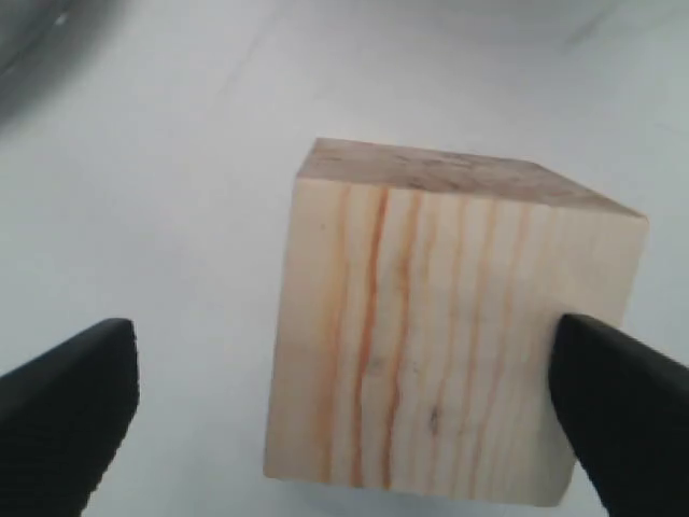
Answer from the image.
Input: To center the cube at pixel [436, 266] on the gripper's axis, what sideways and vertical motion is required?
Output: right: 0.8 in and up: 0.9 in
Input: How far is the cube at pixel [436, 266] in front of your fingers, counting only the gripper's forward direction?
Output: about 0.3 in
